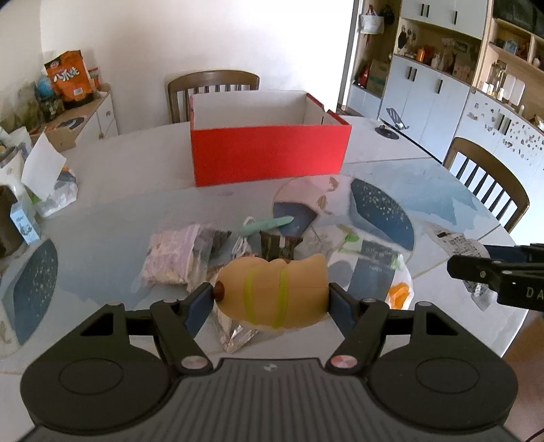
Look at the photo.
Q1. How far does the camera sit from the open red box @ (269, 152)?
Options: 0.412 m | 0.100 m | 0.203 m
A1. 0.412 m

Q2. How far does the camera sit from the tan plush toy @ (272, 289)?
Options: 0.068 m | 0.133 m | 0.035 m | 0.260 m
A2. 0.133 m

Q3. How far does the camera sit from the surface at (350, 43)?
Options: 2.450 m | 4.166 m
A3. 2.450 m

Q4. How far does the camera sit from the surface at (154, 164)?
Options: 0.474 m | 0.737 m
A4. 0.474 m

Q5. How far does the camera sit from the surface at (211, 224)?
Options: 0.826 m | 0.550 m | 0.366 m | 0.243 m
A5. 0.366 m

